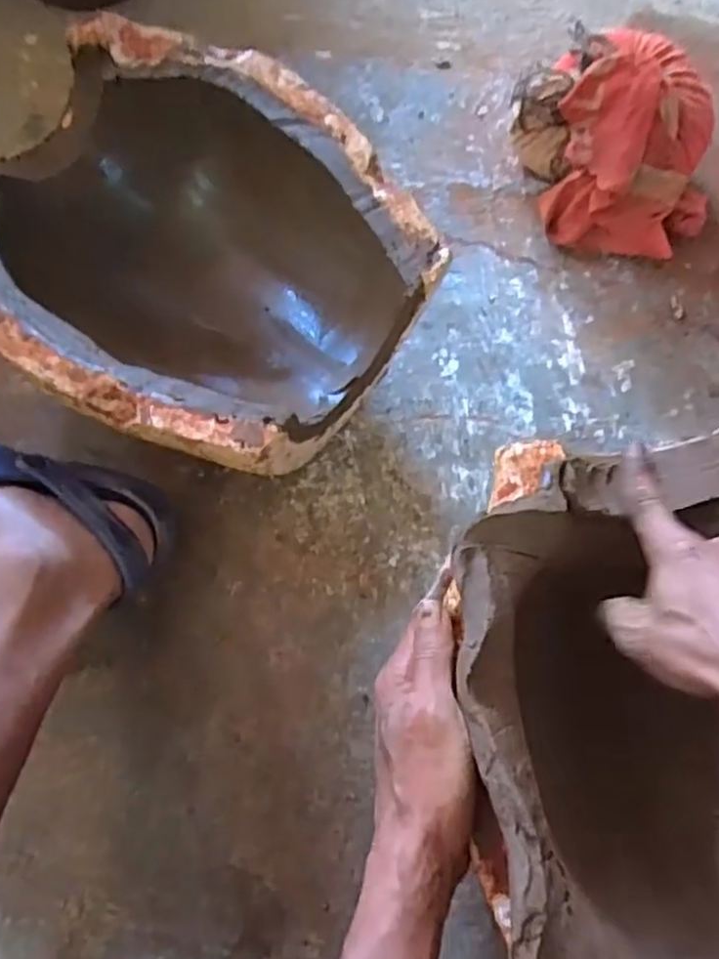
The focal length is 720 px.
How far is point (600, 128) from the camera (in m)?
0.598
